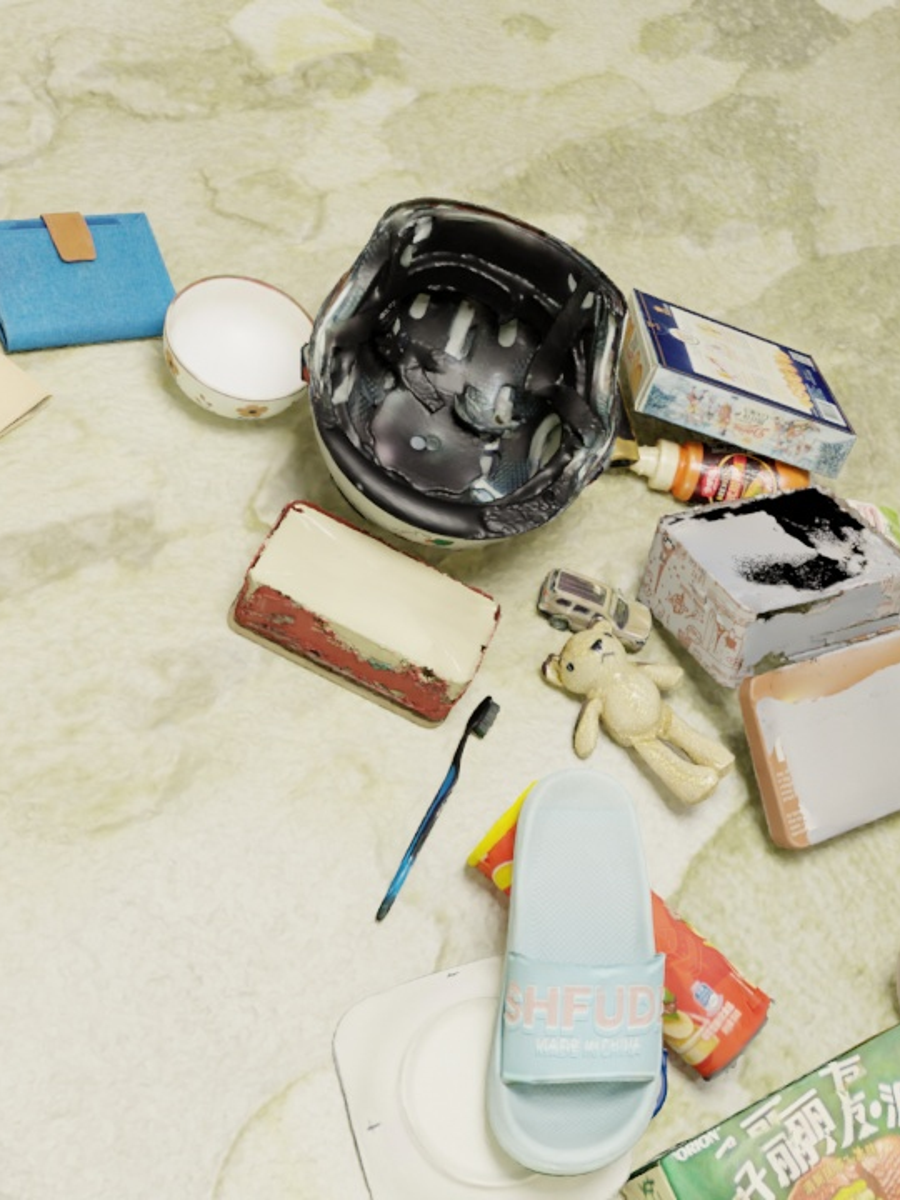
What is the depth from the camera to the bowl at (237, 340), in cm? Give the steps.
Edges: (162, 332), (312, 332)
Actual size across the line of sight ≈ 11.0 cm
Size in the image = 312 − 162 = 150 px
Focal length ≈ 1530 px
Depth = focal length × actual size / size in the image = 1530 × 11.0 / 150 = 112.2 cm
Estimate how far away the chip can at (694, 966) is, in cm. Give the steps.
Edges: (495, 820), (745, 1048)
Actual size across the line of sight ≈ 22.1 cm
Size in the image = √((745 − 495)² + (1048 − 820)²) = 338 px
Depth = focal length × actual size / size in the image = 1530 × 22.1 / 338 = 100.0 cm
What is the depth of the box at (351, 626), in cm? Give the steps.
Edges: (253, 556), (478, 669)
Actual size across the line of sight ≈ 17.2 cm
Size in the image = √((478 − 253)² + (669 − 556)²) = 252 px
Depth = focal length × actual size / size in the image = 1530 × 17.2 / 252 = 104.4 cm
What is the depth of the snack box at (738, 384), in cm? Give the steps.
Edges: (621, 346), (856, 437)
Actual size across the line of sight ≈ 21.1 cm
Size in the image = √((856 − 621)² + (437 − 346)²) = 252 px
Depth = focal length × actual size / size in the image = 1530 × 21.1 / 252 = 128.1 cm
